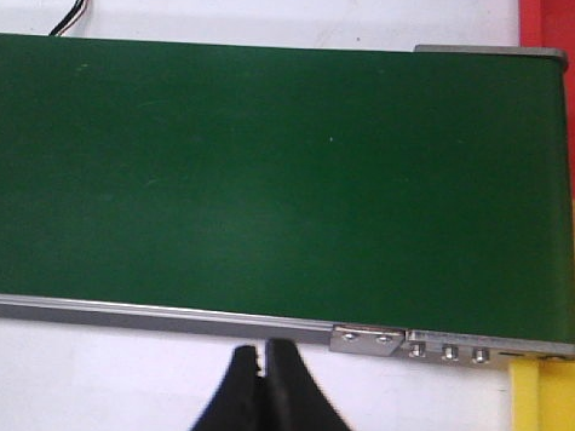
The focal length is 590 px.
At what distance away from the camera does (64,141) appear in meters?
0.316

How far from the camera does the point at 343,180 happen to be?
30.4cm

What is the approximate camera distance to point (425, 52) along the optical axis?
0.327 metres

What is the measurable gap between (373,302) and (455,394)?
9.2 centimetres

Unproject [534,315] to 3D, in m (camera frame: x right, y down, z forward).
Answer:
(0.112, 0.045, 0.276)

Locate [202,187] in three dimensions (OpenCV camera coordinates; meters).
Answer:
(-0.044, -0.015, 0.305)

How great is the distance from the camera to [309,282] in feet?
0.936

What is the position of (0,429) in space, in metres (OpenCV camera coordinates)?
(-0.162, 0.121, 0.330)

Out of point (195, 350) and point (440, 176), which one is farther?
point (195, 350)

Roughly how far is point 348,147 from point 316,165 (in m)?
0.019

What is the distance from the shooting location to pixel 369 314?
0.279 metres

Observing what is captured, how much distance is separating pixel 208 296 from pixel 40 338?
0.426 ft

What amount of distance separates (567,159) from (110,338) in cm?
26.6

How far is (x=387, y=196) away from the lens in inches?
11.81

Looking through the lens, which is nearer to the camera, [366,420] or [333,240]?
[333,240]

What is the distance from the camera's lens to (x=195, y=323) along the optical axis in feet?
0.959

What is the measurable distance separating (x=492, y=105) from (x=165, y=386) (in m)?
0.234

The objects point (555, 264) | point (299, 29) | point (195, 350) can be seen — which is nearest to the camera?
point (555, 264)

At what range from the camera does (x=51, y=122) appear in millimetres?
320

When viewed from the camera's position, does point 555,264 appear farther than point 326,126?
No

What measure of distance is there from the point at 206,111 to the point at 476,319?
17.1 centimetres

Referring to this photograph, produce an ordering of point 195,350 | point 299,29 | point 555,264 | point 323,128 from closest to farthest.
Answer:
point 555,264, point 323,128, point 195,350, point 299,29

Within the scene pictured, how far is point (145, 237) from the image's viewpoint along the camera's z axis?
0.295 metres
